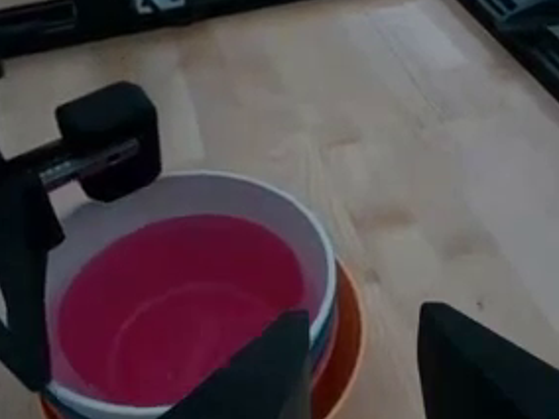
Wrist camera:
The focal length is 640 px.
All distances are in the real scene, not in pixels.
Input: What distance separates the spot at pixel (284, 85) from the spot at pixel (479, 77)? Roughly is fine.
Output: Around 18 centimetres.
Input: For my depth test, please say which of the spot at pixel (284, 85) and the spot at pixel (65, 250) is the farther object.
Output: The spot at pixel (284, 85) is more distant.
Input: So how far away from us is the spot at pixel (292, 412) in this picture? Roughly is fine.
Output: Approximately 8 centimetres.
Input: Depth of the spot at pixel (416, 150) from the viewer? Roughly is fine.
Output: Around 51 centimetres.
